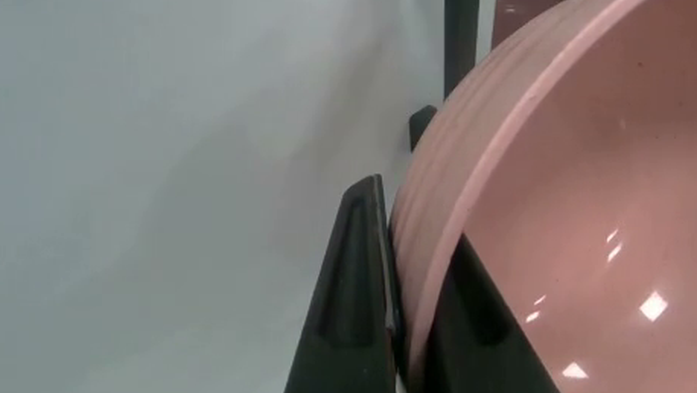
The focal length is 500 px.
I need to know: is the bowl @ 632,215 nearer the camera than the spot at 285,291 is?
yes
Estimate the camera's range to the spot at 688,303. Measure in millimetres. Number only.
153
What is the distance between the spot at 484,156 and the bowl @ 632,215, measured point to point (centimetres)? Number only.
10.9
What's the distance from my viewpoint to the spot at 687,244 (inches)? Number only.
6.1
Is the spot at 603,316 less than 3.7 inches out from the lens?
no
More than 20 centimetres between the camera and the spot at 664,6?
no
